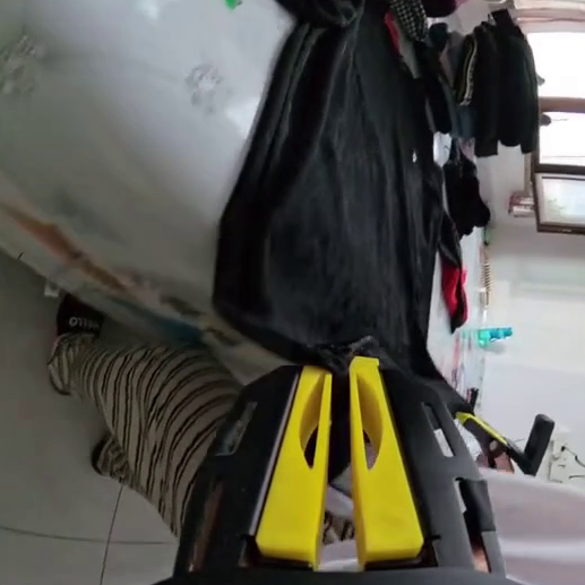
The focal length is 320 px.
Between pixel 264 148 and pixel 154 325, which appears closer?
pixel 264 148

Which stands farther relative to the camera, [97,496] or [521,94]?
[97,496]

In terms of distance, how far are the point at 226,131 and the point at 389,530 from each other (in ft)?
0.706

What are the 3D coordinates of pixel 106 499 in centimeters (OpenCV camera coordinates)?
(-56.9, 55.5, 71.9)

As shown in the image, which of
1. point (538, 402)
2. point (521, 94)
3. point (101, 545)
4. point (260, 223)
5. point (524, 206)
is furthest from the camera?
point (524, 206)

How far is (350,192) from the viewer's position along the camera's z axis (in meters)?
0.318

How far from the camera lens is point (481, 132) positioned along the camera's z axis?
60.7cm

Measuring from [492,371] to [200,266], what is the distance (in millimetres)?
2037

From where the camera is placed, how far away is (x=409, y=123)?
1.651 feet

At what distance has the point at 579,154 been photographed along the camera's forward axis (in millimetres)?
1536

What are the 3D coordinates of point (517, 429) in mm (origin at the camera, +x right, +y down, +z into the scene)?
(1297, 754, 1418)

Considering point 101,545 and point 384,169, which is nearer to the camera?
point 384,169

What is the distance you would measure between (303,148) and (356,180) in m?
0.109

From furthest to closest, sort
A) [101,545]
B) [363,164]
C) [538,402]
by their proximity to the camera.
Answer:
[538,402], [101,545], [363,164]

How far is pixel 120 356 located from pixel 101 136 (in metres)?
0.444

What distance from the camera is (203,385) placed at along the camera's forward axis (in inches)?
16.02

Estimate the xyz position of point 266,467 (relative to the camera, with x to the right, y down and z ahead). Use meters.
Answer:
(-0.008, 0.042, 0.071)

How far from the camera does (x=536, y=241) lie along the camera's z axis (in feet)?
6.173

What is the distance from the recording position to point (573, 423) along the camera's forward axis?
1226 millimetres

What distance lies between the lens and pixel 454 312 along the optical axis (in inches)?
33.37

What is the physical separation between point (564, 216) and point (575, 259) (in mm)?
311

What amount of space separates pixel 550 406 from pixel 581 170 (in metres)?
1.653

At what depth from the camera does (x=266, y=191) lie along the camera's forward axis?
0.723ft
